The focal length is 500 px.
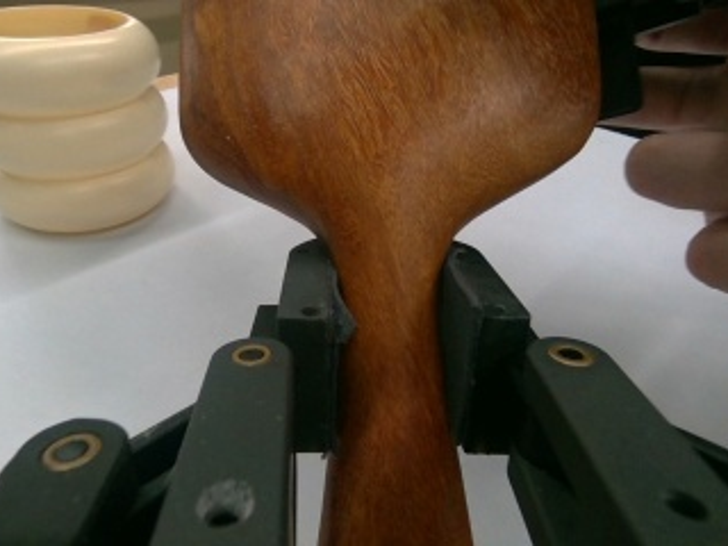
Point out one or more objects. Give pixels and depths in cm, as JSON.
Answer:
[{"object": "cream cup", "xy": [48, 117], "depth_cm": 22.4}]

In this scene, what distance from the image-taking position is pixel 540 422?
67 mm

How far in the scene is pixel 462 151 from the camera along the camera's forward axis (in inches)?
3.23

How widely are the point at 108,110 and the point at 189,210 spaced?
76 mm

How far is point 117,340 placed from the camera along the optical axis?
207 millimetres

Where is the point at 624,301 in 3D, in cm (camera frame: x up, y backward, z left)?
(-1.4, -25.9, -13.2)

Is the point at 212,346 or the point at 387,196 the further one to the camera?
the point at 212,346

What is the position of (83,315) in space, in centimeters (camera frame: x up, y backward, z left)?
(-1.9, -21.6, 12.8)

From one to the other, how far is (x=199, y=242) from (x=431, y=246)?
217 mm

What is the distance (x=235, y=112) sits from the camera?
0.08 metres

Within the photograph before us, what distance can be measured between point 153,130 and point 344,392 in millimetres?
233

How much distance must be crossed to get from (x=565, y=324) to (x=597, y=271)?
0.178 ft

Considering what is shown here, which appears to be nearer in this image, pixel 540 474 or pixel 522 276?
pixel 540 474

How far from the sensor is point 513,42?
0.273ft

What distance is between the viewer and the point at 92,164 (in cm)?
24.0

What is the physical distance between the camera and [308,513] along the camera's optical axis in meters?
0.16

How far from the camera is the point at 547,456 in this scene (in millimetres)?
68
